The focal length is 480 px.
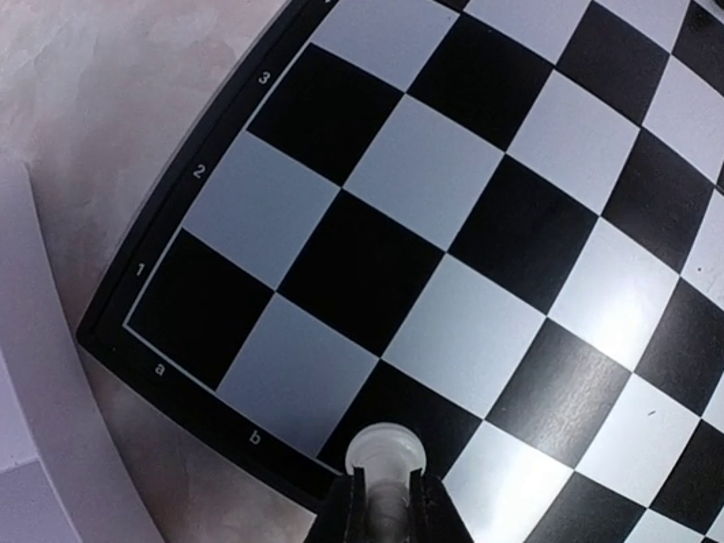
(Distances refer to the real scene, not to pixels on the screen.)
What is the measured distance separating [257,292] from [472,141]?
0.069m

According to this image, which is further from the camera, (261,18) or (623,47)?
(261,18)

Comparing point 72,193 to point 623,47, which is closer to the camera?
point 623,47

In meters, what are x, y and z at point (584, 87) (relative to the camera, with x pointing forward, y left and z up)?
(0.123, -0.064, 0.053)

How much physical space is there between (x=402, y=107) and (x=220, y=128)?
0.051 m

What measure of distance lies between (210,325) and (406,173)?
65 millimetres

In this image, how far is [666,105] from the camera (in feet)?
0.399

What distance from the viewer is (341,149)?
12.4cm

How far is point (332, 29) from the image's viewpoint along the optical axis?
0.126 m

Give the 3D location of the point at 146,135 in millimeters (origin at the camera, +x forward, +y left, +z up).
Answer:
(143, 71, 44)

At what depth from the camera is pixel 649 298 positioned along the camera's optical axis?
11.9cm

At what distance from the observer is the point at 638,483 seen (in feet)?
0.380

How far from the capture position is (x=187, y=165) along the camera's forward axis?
12.6 cm

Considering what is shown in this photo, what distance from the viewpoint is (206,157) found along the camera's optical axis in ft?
0.412

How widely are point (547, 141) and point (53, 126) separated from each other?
0.166 metres

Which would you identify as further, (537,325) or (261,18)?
(261,18)

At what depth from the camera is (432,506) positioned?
78 millimetres

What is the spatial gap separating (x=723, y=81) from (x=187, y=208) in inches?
6.92

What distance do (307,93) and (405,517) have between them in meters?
0.107

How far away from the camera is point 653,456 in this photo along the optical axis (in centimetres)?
11.6

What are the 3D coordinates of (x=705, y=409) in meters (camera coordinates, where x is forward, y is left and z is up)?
(0.116, -0.103, -0.043)
